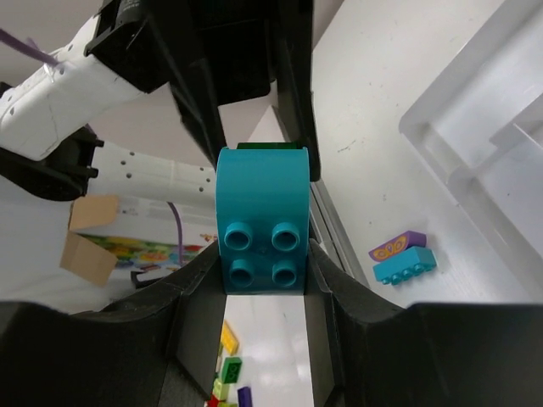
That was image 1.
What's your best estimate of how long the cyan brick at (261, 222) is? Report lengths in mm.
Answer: 55 millimetres
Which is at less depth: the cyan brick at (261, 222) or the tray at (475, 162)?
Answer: the cyan brick
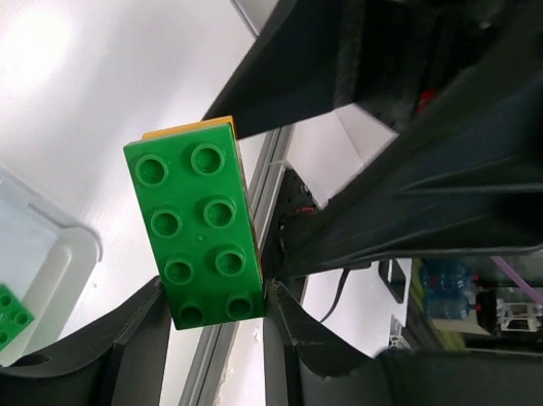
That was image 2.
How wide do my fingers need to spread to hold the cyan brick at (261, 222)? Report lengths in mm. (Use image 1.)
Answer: 31 millimetres
